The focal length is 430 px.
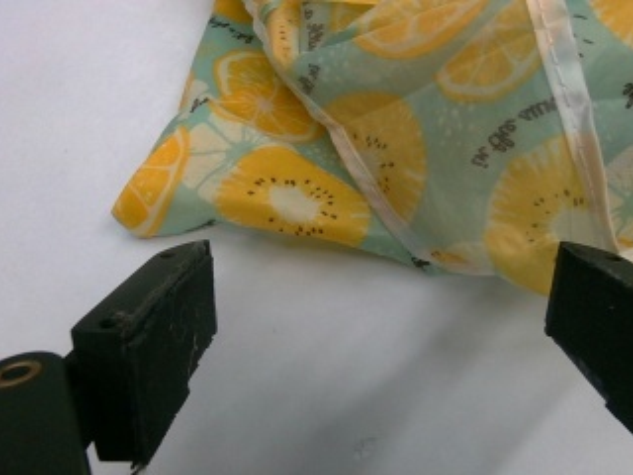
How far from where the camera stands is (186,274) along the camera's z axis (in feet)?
0.284

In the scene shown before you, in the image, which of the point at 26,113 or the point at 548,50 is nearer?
the point at 548,50

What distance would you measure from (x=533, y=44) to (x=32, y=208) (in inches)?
6.82

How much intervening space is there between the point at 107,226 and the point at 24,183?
4.0cm

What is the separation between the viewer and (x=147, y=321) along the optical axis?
0.234ft

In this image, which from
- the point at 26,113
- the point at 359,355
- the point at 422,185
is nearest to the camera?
the point at 422,185

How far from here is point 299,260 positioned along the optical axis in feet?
0.506

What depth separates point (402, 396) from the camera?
13.3 centimetres

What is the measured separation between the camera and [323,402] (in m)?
0.134

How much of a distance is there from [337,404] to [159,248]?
0.082m

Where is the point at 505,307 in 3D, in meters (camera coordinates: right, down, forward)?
(0.065, 0.024, 0.144)

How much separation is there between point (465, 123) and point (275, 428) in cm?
10.3

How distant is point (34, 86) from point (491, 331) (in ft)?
0.692

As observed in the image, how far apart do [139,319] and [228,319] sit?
0.078 m

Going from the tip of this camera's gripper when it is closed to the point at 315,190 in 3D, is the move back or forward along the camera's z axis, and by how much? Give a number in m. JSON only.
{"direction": "forward", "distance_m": 0.025}

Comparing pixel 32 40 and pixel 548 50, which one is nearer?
pixel 548 50

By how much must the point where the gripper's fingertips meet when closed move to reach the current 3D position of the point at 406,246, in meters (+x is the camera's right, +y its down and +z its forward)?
(0.011, -0.005, 0.021)

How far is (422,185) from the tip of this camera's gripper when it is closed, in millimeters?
26

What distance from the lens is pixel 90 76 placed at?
0.194 metres

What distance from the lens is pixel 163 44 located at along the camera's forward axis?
0.661 feet

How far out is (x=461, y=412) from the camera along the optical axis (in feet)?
0.429

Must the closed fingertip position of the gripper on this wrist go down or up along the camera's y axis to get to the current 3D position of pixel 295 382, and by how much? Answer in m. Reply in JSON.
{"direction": "down", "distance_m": 0.039}

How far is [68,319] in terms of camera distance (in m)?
0.147

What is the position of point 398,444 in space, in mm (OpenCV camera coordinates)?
(25, 62, 128)

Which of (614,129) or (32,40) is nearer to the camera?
(614,129)

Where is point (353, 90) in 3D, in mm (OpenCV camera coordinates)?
(11, -45, 129)

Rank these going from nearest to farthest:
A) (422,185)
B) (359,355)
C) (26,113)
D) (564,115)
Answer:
(564,115) < (422,185) < (359,355) < (26,113)
